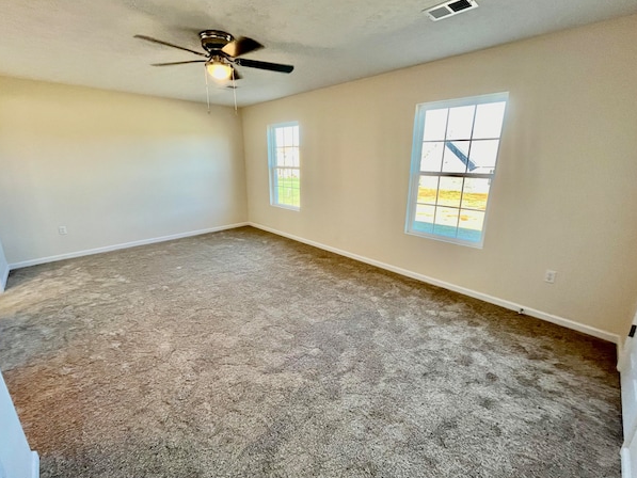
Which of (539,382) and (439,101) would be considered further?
(439,101)

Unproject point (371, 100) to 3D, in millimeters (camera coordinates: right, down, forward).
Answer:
(651, -1697, 3472)

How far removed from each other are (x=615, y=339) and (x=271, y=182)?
4.88m

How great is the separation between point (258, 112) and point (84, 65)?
8.84ft

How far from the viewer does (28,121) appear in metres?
3.59

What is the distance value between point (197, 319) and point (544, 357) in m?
2.83

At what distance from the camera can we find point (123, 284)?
331cm

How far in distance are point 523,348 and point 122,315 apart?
137 inches

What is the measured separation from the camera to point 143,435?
150 cm

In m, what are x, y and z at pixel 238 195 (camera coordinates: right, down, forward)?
(-1.68, -0.91, 5.90)

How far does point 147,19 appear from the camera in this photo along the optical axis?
1.99 m

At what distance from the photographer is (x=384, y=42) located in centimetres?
239

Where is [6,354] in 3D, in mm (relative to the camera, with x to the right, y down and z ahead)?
(-2367, 877, 2122)

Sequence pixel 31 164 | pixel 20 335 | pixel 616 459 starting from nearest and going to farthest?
pixel 616 459, pixel 20 335, pixel 31 164

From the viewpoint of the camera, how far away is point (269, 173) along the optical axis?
5.36m

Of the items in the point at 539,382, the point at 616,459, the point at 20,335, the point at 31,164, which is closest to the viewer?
the point at 616,459

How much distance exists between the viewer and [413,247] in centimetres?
345

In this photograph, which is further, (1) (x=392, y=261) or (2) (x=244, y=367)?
(1) (x=392, y=261)

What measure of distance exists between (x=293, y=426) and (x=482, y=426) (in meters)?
1.04

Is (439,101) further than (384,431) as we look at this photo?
Yes

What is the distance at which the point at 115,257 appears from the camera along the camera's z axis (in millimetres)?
4194

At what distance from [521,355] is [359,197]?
2470 mm

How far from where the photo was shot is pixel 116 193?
14.6ft
